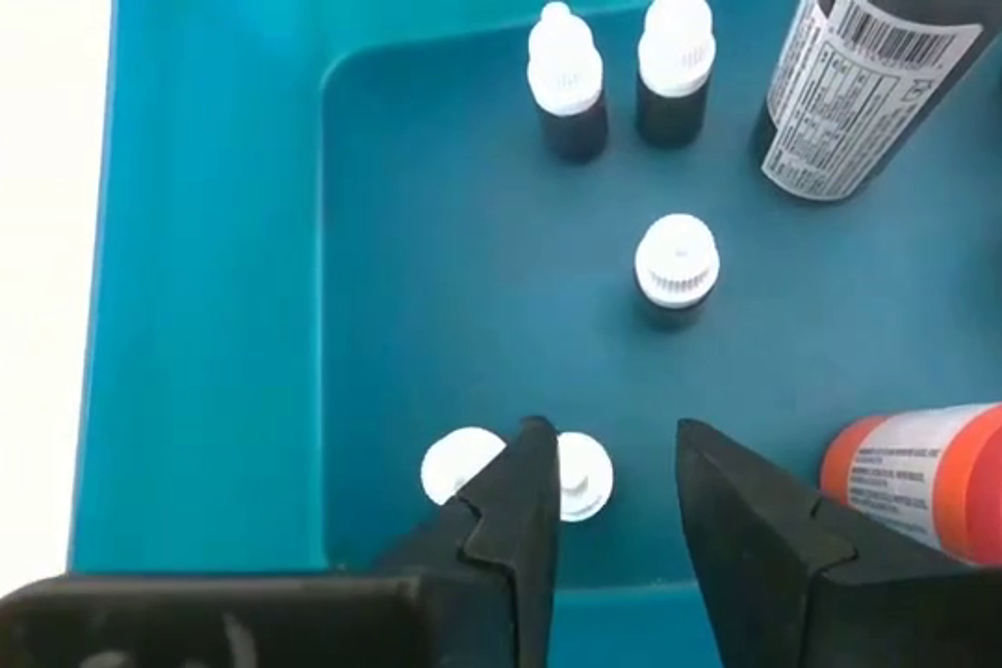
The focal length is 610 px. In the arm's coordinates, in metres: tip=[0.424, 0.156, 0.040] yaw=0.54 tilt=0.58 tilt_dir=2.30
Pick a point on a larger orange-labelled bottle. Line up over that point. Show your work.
Larger orange-labelled bottle: at (976, 487)
Spot straight below the gripper: (625, 449)
Gap right in the image ~ 0.050 m
Gap up in the image ~ -0.008 m
Image right, in the arm's axes = (cos(yaw), sin(yaw)) = (cos(0.54), sin(0.54)) = (0.858, 0.514)
Image up, in the arm's axes = (-sin(yaw), cos(yaw)) = (-0.514, 0.858)
Move = gap right * image right + gap up * image up = 0.050 * (0.858, 0.514) + (-0.008) * (-0.514, 0.858) = (0.047, 0.019) m
Target = tip + move = (0.424, 0.156) + (0.047, 0.019) = (0.471, 0.175) m
Length of the move = sqrt(0.047**2 + 0.019**2) = 0.051 m
Already lined up (within 0.02 m)? 0.051 >= 0.02, so no
